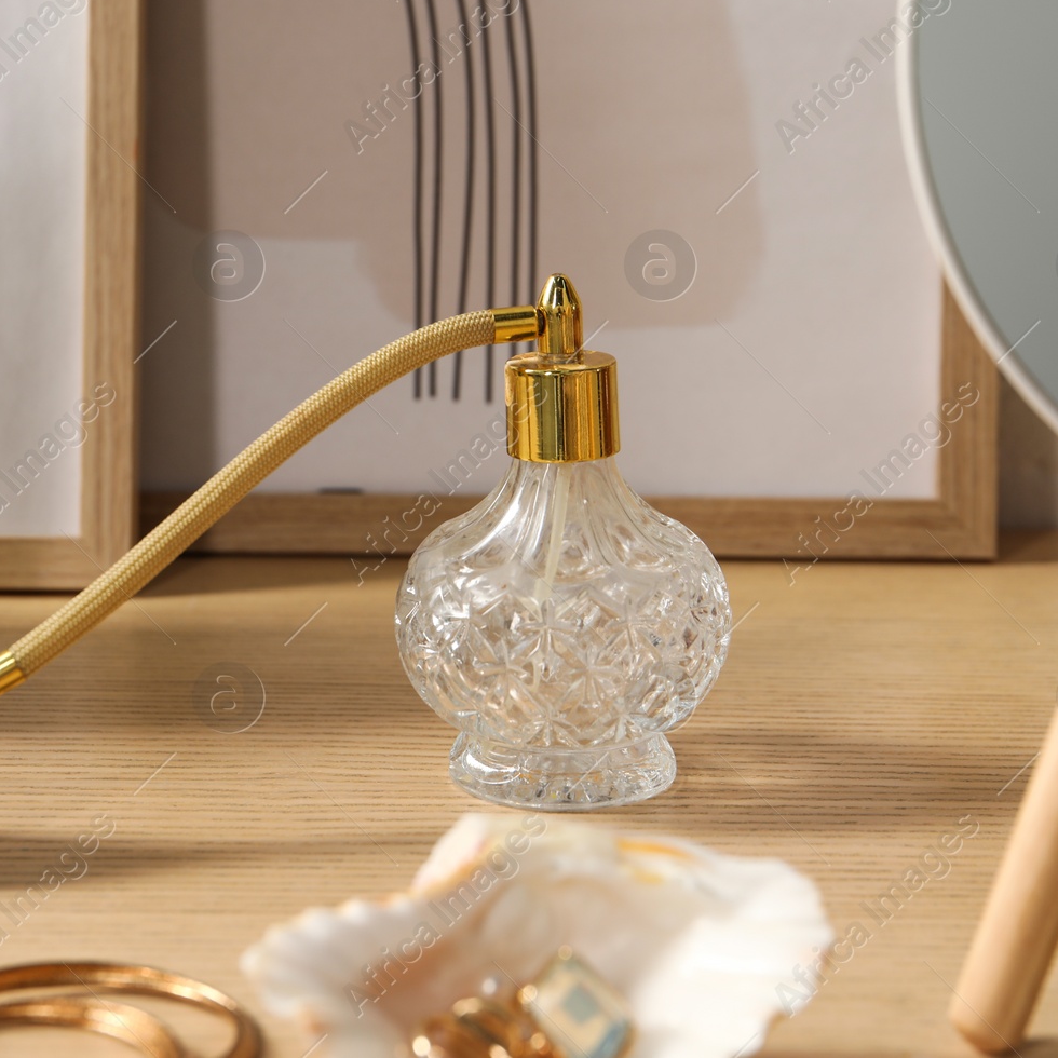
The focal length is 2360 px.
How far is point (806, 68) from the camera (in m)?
0.587
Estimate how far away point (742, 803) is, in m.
0.460
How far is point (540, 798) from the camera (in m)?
0.459
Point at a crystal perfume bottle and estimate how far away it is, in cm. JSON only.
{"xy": [563, 600], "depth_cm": 45.2}
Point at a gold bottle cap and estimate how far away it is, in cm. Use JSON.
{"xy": [561, 389], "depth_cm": 45.2}
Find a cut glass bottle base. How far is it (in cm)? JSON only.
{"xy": [563, 773], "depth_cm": 46.2}
